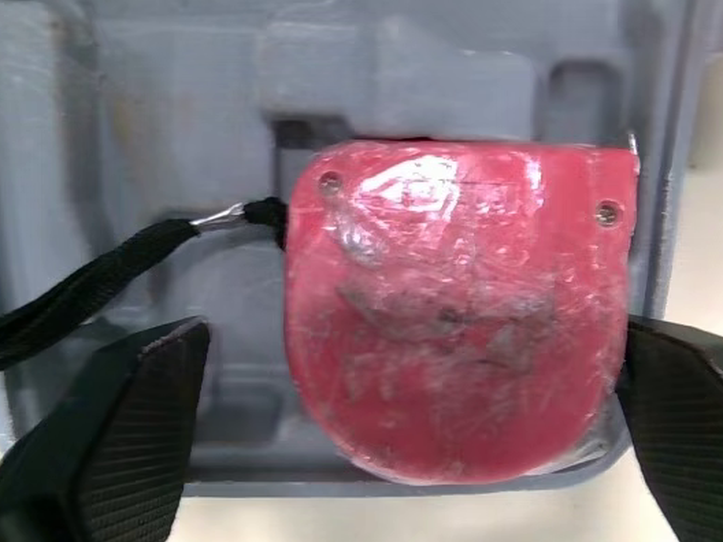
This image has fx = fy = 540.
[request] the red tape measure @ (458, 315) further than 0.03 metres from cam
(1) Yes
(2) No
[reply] (1)
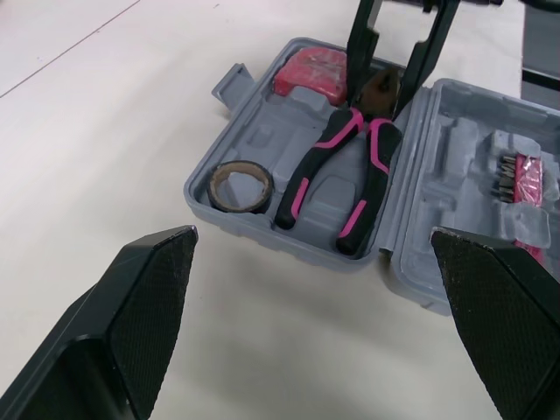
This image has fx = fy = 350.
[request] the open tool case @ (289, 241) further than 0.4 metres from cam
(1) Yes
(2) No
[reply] (2)
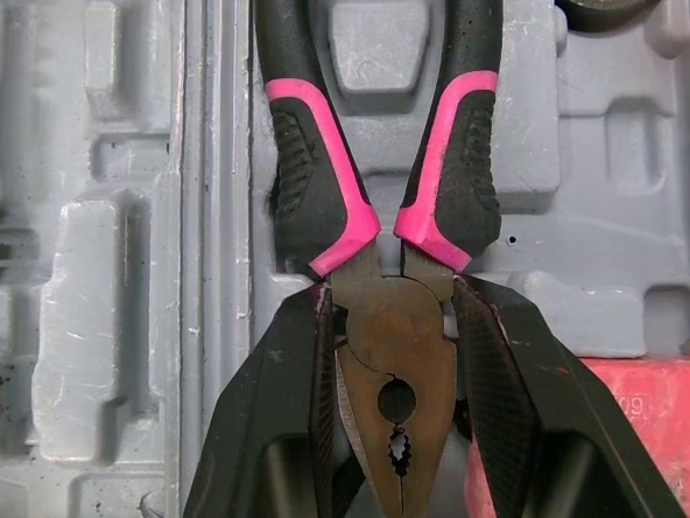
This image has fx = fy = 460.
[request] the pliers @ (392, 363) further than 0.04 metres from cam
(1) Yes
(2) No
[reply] (1)
